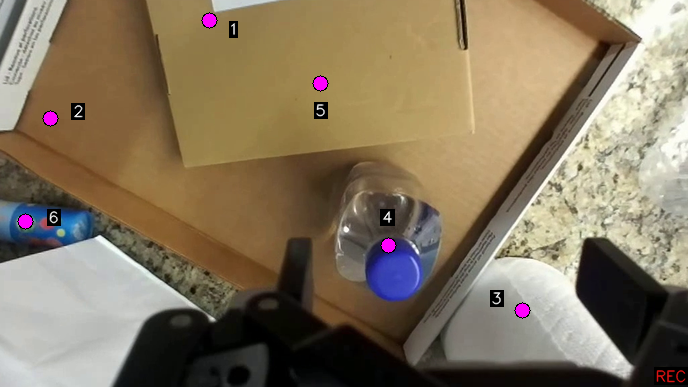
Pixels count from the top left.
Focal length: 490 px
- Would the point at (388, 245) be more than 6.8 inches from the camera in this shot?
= Yes.
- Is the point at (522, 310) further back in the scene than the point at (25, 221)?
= No.
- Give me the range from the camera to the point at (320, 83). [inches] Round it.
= 14
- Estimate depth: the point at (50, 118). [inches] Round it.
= 17
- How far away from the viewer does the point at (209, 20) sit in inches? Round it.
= 15
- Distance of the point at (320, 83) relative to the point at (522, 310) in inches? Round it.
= 9
